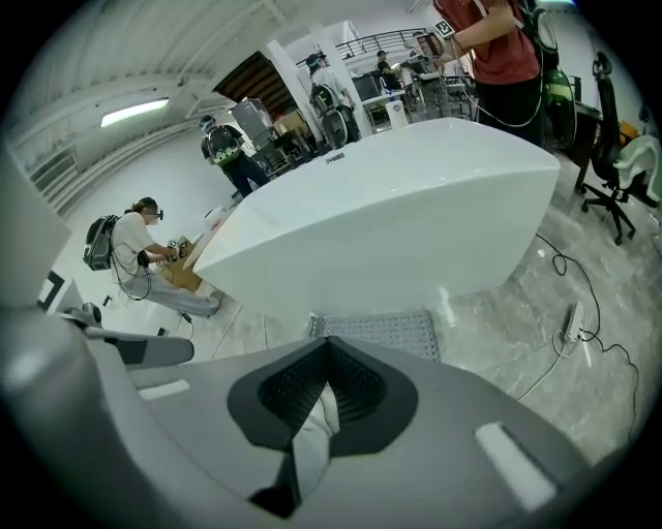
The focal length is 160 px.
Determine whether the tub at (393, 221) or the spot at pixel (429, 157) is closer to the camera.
The tub at (393, 221)

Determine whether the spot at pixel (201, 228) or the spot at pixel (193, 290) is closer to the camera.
The spot at pixel (193, 290)

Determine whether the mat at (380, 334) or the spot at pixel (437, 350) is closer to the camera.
The spot at pixel (437, 350)

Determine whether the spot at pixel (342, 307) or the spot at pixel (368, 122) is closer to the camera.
The spot at pixel (342, 307)

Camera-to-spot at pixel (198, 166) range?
Roughly 2.499m

